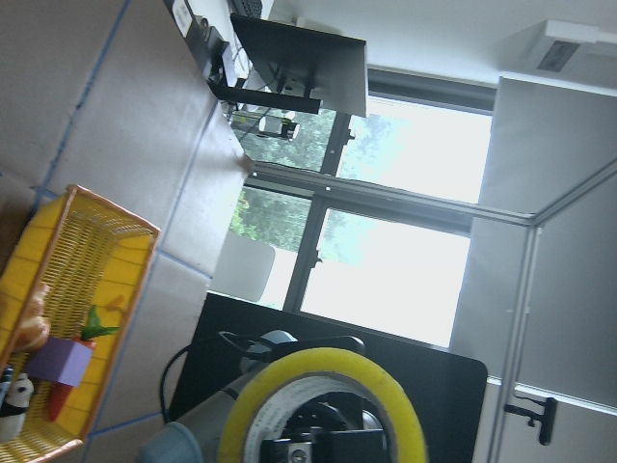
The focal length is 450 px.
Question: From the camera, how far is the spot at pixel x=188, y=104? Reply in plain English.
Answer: From the lens, the spot at pixel x=188, y=104 is about 100.3 centimeters away.

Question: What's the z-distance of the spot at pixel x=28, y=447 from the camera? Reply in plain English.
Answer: The image puts the spot at pixel x=28, y=447 at a depth of 63.9 centimeters.

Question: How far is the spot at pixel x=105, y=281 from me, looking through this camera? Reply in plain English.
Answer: The spot at pixel x=105, y=281 lies at roughly 81.6 centimeters from the camera.

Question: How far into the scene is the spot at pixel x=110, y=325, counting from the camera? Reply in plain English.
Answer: From the lens, the spot at pixel x=110, y=325 is about 80.7 centimeters away.

